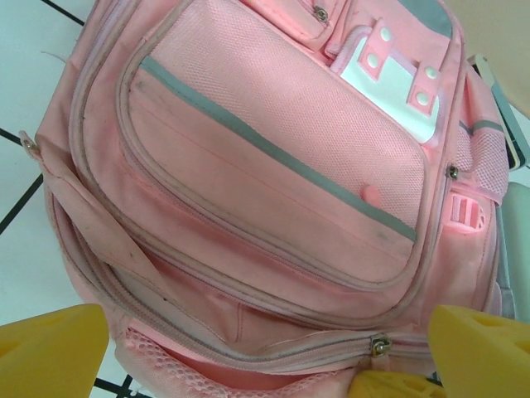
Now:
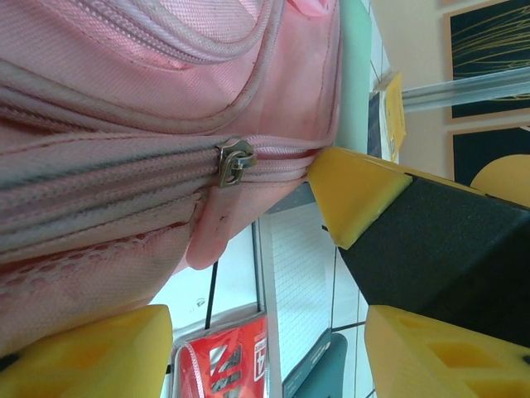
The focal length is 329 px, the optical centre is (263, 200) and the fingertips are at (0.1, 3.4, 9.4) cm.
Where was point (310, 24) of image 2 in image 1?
[466, 239]
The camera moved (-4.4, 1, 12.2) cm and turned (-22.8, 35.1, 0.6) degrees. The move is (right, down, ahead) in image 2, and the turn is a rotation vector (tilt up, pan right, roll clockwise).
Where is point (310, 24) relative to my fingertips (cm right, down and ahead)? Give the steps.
Match in image 1: (466, 239)
Lens distortion: small
Corrected for the turn = (466, 239) rotated by (22.8, -35.1, -0.6) degrees = (243, 105)
Parallax in y = 105 − 24 = 81 px
Pixels from centre = 105 − 200 = -95 px
Depth = (focal length × move down − pixels from centre × move ahead) / parallax = (329 × 1 − (-95) × 12.2) / 81 = (329 − (-1159)) / 81 = 1488 / 81 = 18.4 cm
Right of the camera ≈ 2.7 cm
Down from the camera ≈ -10.0 cm
Offset = (right, down, depth) − fingertips = (2.7, -10.0, 18.4) − (0.1, 3.4, 9.4) = (2.6, -13.4, 9.0) cm
If I closed now, would that point be between the fingertips? no
